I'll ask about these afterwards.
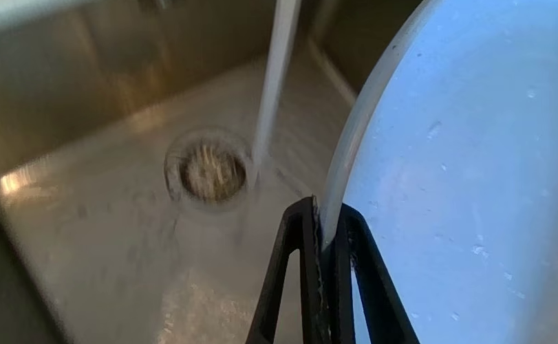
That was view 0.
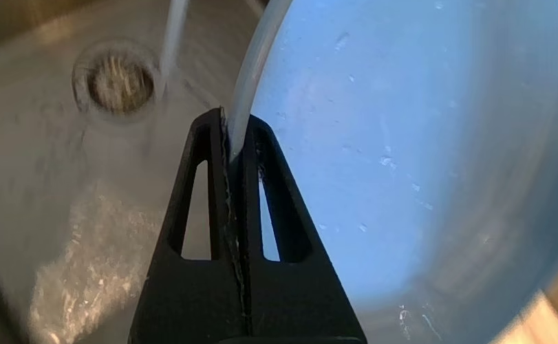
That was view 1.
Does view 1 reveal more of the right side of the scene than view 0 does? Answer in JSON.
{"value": "yes"}

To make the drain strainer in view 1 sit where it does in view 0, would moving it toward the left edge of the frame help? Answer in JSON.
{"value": "no"}

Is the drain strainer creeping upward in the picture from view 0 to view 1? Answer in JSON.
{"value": "yes"}

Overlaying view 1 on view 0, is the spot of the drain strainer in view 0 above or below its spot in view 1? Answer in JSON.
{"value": "below"}

